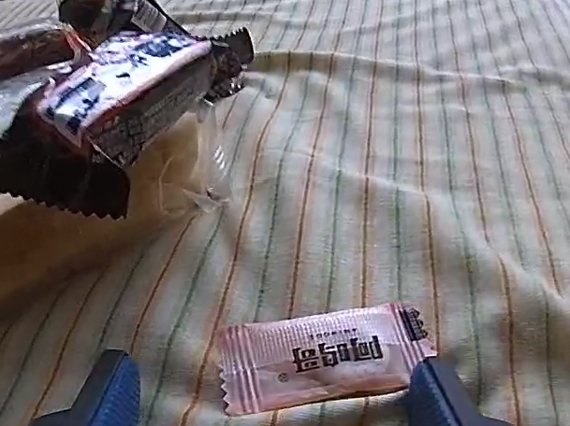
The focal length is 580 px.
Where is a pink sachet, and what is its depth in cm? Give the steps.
Position in the image: (361, 351)
Edges: (222, 372), (430, 340)
Span in pixels = √((430 − 222)² + (372 − 340)²) = 210 px
True span ≈ 4.9 cm
Depth = focal length × true span / span in pixels = 580 × 4.9 / 210 = 13.5 cm
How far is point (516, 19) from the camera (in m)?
0.273
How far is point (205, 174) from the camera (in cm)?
18.2
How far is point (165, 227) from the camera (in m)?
0.168
